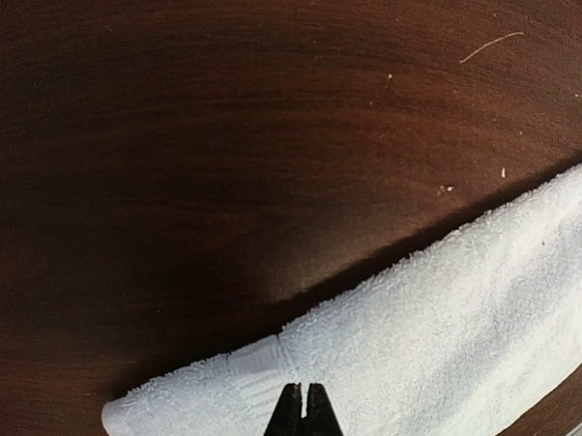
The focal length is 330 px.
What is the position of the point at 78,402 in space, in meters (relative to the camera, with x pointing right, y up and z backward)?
(-0.095, -0.080, -0.107)

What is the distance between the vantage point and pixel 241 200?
0.354 ft

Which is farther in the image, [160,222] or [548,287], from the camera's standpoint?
[548,287]

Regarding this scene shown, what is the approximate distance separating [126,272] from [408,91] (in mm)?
123

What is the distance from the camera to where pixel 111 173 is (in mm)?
97

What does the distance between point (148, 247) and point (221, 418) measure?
74mm

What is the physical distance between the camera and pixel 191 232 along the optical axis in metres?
0.106

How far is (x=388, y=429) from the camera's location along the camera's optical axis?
132 millimetres

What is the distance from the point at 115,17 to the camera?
0.287 feet

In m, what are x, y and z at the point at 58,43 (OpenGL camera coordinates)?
(-0.083, 0.062, -0.084)

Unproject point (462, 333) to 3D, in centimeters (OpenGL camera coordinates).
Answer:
(8.1, -5.4, -13.2)

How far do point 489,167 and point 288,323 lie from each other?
0.110 m

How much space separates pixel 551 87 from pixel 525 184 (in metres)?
0.060

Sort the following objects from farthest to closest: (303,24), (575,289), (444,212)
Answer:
(575,289), (444,212), (303,24)

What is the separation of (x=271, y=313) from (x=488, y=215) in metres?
0.105

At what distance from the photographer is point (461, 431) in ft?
0.480

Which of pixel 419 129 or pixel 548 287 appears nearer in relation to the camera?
pixel 419 129

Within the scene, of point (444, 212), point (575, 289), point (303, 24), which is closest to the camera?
point (303, 24)

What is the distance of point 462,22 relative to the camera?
11.2cm

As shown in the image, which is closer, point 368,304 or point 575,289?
point 368,304

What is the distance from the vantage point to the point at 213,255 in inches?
4.29

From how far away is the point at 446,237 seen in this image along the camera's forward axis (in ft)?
0.414

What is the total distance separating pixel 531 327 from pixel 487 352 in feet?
0.119
